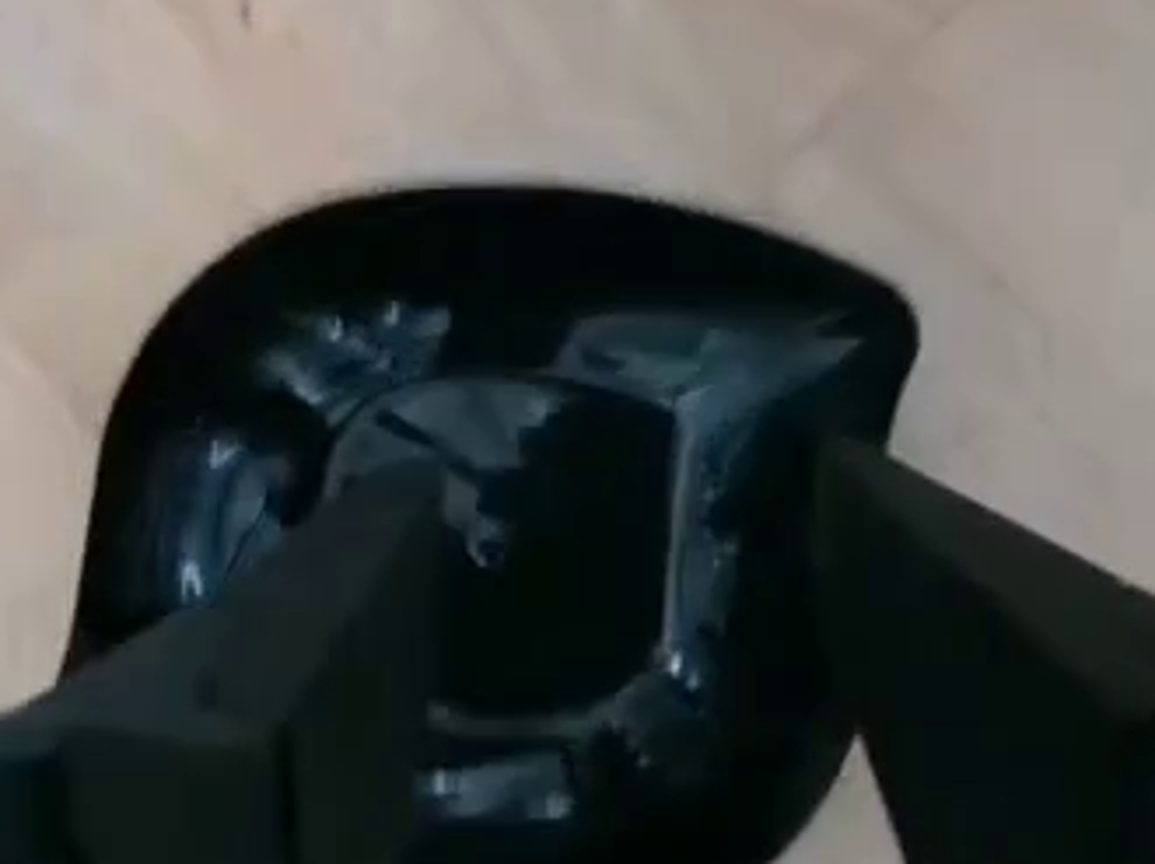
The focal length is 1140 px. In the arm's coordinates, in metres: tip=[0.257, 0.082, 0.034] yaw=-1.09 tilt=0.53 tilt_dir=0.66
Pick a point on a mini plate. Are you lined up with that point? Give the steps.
Mini plate: pixel (498, 536)
Where the gripper would land: (620, 483)
Gap right in the picture ≈ -0.015 m
Gap up in the picture ≈ -0.007 m
Picture right, in the arm's axes = (cos(yaw), sin(yaw)) = (cos(-1.09), sin(-1.09)) = (0.462, -0.887)
Picture up, in the arm's axes = (-sin(yaw), cos(yaw)) = (0.887, 0.462)
Move = gap right × picture right + gap up × picture up = -0.015 × (0.462, -0.887) + (-0.007) × (0.887, 0.462) = (-0.013, 0.010) m
Goal = tip + move = (0.257, 0.082) + (-0.013, 0.010) = (0.244, 0.092) m
Distance to move = √((-0.013)² + 0.010²) = 0.016 m
Lined up (within 0.02 m)? 0.016 < 0.02, so yes
